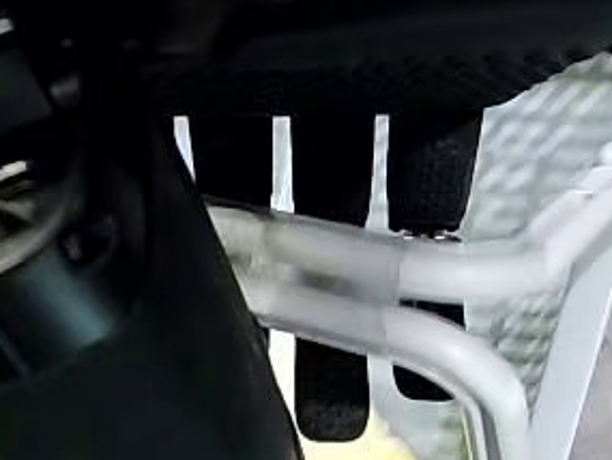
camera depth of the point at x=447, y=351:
11 cm
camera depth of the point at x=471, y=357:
12 cm
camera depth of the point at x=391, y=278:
11 cm
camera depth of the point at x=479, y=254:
11 cm
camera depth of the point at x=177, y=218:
6 cm
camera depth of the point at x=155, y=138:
6 cm
